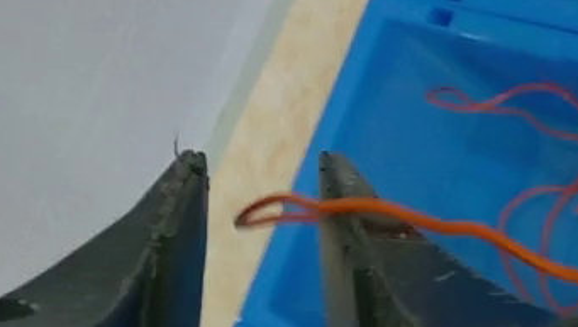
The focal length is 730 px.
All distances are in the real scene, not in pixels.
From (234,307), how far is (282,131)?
4.43 inches

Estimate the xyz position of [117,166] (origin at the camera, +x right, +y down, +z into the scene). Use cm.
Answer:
(-11.4, 0.2, 48.7)

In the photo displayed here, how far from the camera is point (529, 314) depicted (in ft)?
0.25

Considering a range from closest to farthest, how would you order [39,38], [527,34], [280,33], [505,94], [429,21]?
1. [527,34]
2. [429,21]
3. [505,94]
4. [39,38]
5. [280,33]

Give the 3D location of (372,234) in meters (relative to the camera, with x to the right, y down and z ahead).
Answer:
(0.011, 0.009, 0.102)

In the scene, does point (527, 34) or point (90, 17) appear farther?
point (90, 17)

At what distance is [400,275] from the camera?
0.09 metres

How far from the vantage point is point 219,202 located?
48.9 centimetres

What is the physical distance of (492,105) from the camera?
1.196 feet

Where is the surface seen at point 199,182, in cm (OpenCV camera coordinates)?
(-1.6, 0.3, 12.8)

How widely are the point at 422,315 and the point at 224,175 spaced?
42.1cm

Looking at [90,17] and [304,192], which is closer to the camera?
[304,192]

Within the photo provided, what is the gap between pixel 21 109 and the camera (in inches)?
16.53

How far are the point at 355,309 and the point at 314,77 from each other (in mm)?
377

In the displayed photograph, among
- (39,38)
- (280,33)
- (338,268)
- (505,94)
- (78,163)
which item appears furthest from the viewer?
(280,33)

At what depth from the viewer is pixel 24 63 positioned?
0.41m

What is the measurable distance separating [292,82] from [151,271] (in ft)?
1.28

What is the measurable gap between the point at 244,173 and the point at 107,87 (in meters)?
0.10

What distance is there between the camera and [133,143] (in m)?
0.49

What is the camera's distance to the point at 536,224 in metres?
0.36

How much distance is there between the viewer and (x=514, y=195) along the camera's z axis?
0.37 m

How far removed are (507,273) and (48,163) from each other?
271 millimetres

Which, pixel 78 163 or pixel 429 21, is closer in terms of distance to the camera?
pixel 429 21
